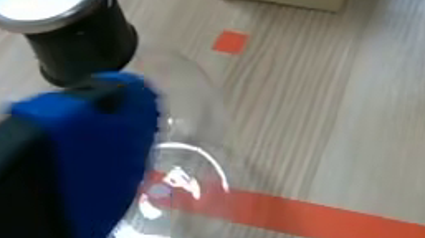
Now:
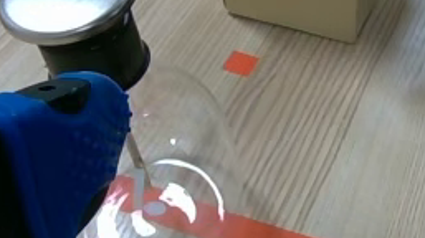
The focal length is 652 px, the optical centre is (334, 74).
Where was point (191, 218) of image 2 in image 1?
[195, 197]
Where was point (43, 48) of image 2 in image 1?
[30, 37]
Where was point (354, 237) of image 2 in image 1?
[359, 199]
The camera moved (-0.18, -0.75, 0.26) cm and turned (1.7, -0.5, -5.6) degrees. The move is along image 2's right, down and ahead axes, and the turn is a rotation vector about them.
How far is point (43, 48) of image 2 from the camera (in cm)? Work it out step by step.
Match in image 1: (30, 37)
Lens distortion: small
With the camera's turn undone = (30, 37) rotated by (-1.7, 0.5, 5.6) degrees = (42, 27)
Disparity in y = 27 - 48 = -21 px
Pixels from centre = 27 - 74 = -47 px
Depth = (focal length × move down - pixels from centre × move ahead) / disparity = (652 × (-0.75) - (-47) × 0.26) / (-21) = (-489 - (-12.22)) / (-21) = -476.78 / (-21) = 22.7 cm
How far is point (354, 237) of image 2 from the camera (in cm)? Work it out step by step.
Match in image 1: (359, 199)
Lens distortion: small
With the camera's turn undone = (359, 199) rotated by (-1.7, 0.5, 5.6) degrees = (352, 221)
Disparity in y = 221 - 237 = -16 px
Pixels from centre = 221 - 74 = 147 px
Depth = (focal length × move down - pixels from centre × move ahead) / disparity = (652 × (-0.75) - 147 × 0.26) / (-16) = (-489 - 38.22) / (-16) = -527.22 / (-16) = 33.0 cm
